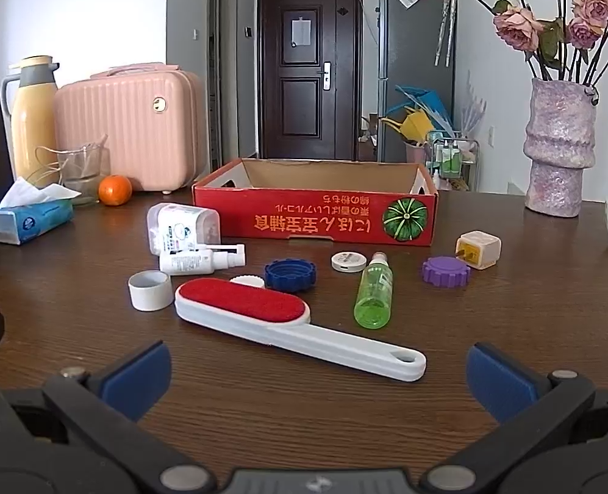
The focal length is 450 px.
Let me know the depth of the dark wooden table located at (563, 316). I need it in millimeters. A rough figure will do. Say it as you would aloud.
Answer:
four hundred two millimetres
distance from camera to the red cardboard box located at (312, 216), in millimeters? A rough figure will do. Say it as you would aloud.
Answer:
five hundred ninety-six millimetres
please estimate depth for the point at (236, 265)
I need it in millimeters. A rough figure will do. Say it as you would aloud.
Answer:
five hundred twenty millimetres
For my depth test, please say which of the lint brush located at (294, 325) and the point at (344, 411) is the farther object.
Answer:
the lint brush located at (294, 325)
does the point at (186, 160) sit further than 2000 millimetres away from the lens
Answer:
no
